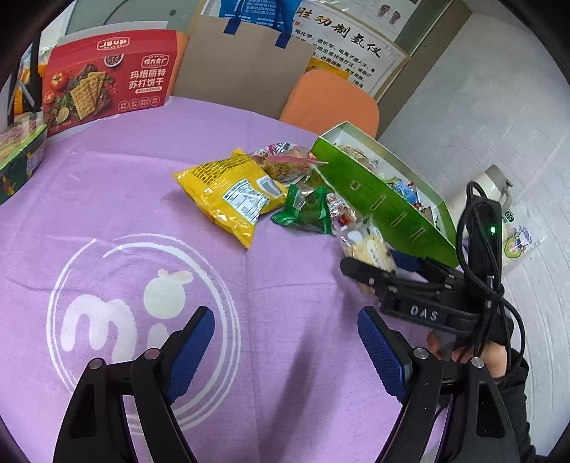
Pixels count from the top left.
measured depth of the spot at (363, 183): 0.25 m
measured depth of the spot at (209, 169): 0.17 m
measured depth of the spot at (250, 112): 0.37 m
